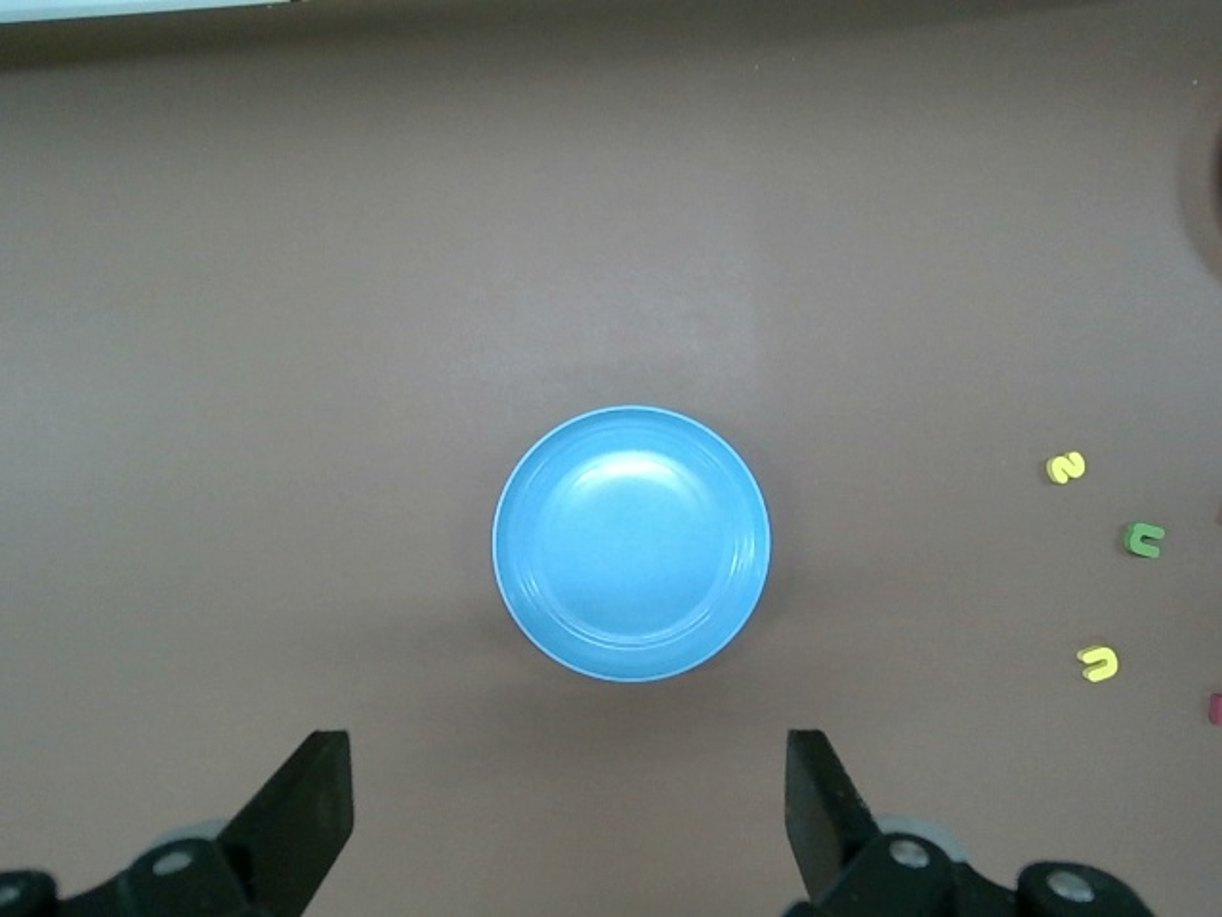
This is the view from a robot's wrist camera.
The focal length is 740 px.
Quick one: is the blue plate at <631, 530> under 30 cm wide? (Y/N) Y
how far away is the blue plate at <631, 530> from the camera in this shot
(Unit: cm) approx. 54.2 cm
